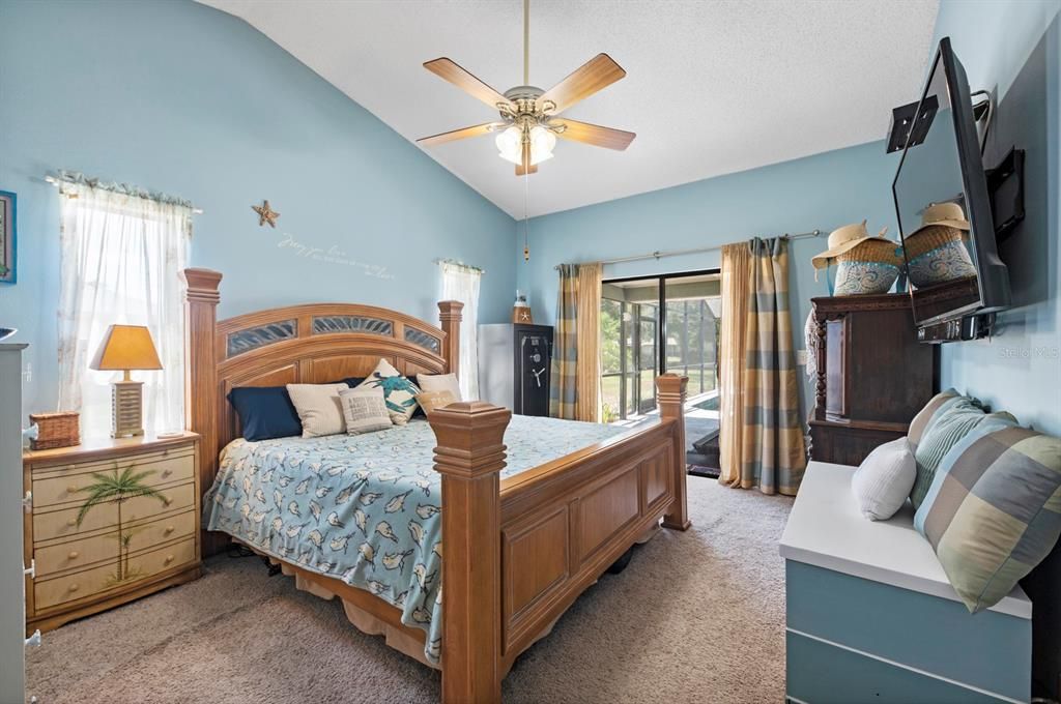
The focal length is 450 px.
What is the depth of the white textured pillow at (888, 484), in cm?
135.2
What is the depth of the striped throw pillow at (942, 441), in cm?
139.2
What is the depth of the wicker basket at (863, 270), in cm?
235.9
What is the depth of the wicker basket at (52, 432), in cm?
213.9
